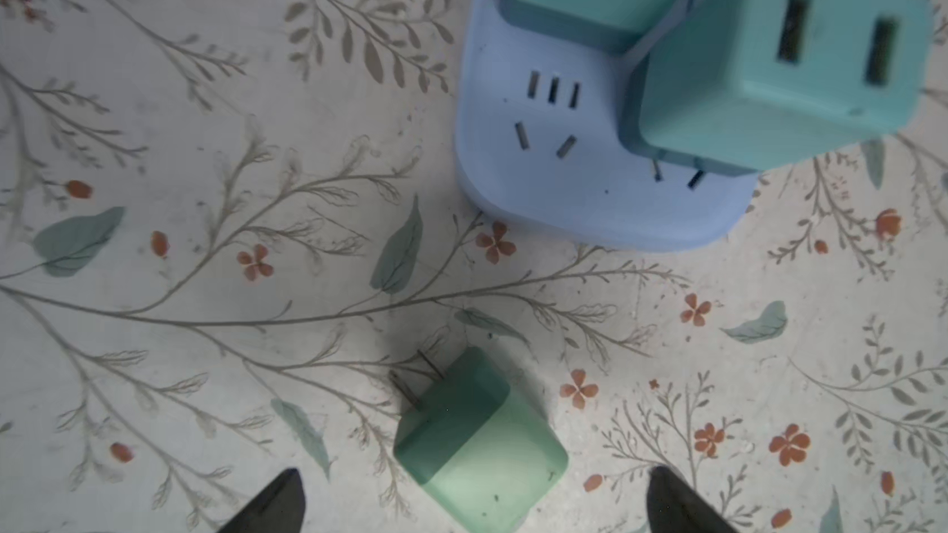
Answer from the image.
If the green charger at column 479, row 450 stays put and the pale blue socket cube at column 787, row 72 is nudged sideways toward it, is the pale blue socket cube at column 787, row 72 nudged left or right? Answer: left
If a second camera were placed far out along the first camera's view direction, facing back at it, which object would it see as more distant, the pale blue socket cube at column 787, row 72 or the green charger? Answer: the pale blue socket cube
A box must be placed so both the pale blue socket cube at column 787, row 72 and the green charger are to its left in the image. Which one should it sit just beside, the green charger or the pale blue socket cube at column 787, row 72? Answer: the pale blue socket cube
Were both items moved onto the same ray from the camera without changing their distances, which would be the occluder, the green charger or the pale blue socket cube at column 787, row 72? Answer: the pale blue socket cube
Taking the top-left corner as the origin, which would have the maximum y pixel coordinate, the green charger or the pale blue socket cube at column 787, row 72? Answer: the green charger
